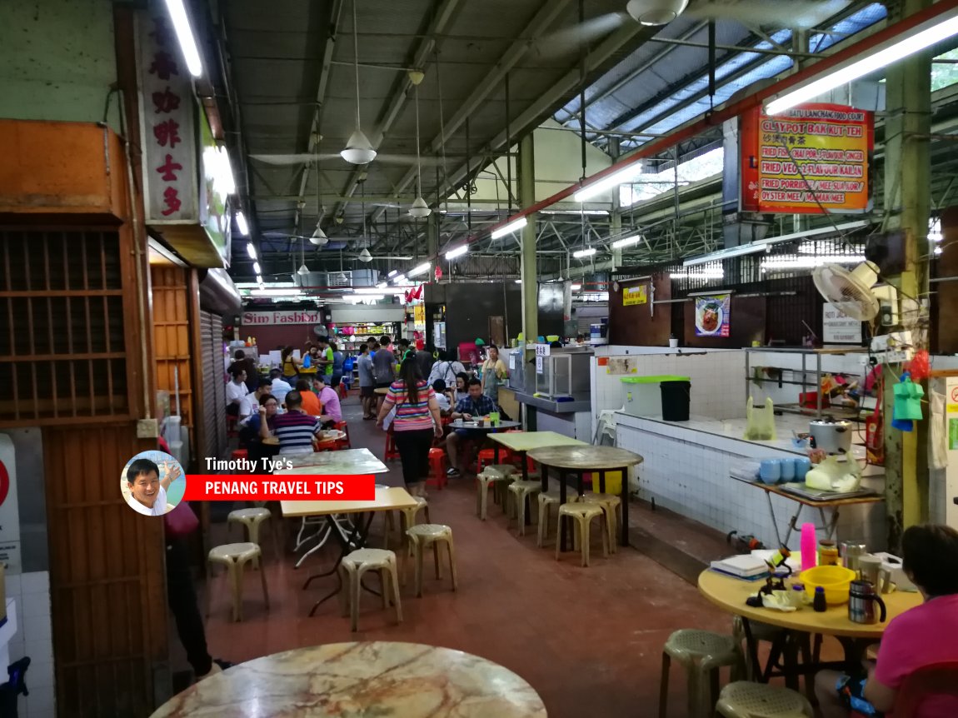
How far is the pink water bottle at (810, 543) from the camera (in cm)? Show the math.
Edges: (807, 522), (808, 568)
True size ≈ 23.9 cm
Size in the image = √((808 − 807)² + (568 − 522)²) = 46 px
Focal length ≈ 660 px
Distance from the camera = focal length × true size ÷ size in the image = 660 × 23.9 ÷ 46 = 342.9 cm
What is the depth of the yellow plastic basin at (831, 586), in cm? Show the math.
Edges: (799, 576), (856, 576)
True size ≈ 26.7 cm
Size in the image = 856 − 799 = 57 px
Distance from the camera = focal length × true size ÷ size in the image = 660 × 26.7 ÷ 57 = 309.2 cm
